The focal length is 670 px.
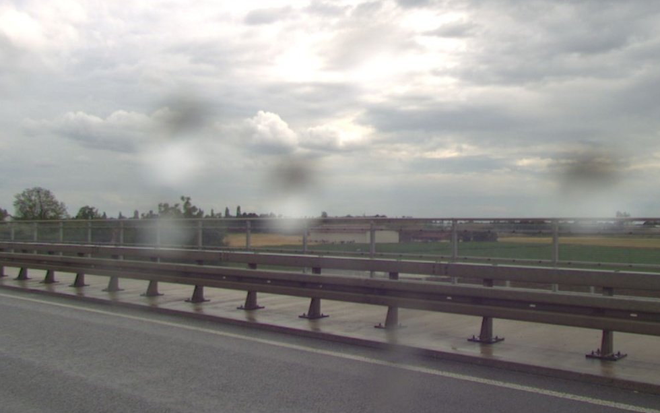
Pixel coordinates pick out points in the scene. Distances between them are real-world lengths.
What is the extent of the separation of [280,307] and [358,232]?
11.0 feet

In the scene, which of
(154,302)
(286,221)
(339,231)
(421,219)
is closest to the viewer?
(154,302)

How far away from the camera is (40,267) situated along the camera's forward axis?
46.0 ft

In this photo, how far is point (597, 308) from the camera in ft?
20.6

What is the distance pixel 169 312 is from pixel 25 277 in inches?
282

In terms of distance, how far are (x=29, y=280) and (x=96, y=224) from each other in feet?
14.6

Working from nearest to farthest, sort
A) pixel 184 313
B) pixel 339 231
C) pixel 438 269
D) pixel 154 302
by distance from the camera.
1. pixel 438 269
2. pixel 184 313
3. pixel 154 302
4. pixel 339 231

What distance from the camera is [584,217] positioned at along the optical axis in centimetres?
981

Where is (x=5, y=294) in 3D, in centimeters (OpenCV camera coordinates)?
(-634, 168, 1330)

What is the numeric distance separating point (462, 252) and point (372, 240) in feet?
5.71

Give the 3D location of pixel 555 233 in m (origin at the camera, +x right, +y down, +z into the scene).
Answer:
(3.44, 0.40, 10.16)

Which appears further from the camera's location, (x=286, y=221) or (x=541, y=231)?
(x=286, y=221)

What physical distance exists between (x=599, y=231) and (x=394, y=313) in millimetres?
3195

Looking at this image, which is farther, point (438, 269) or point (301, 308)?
point (301, 308)

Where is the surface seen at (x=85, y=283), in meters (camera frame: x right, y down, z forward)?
(-5.09, 1.55, 14.11)

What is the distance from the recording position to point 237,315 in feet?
31.1

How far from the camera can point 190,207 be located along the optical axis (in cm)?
6736

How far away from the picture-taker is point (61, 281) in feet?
49.9

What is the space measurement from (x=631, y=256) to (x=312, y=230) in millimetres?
6305

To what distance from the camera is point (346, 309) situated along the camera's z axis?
989 cm

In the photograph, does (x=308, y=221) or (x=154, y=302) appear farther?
(x=308, y=221)

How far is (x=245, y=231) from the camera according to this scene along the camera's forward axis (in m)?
15.0

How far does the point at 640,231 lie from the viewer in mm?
9275
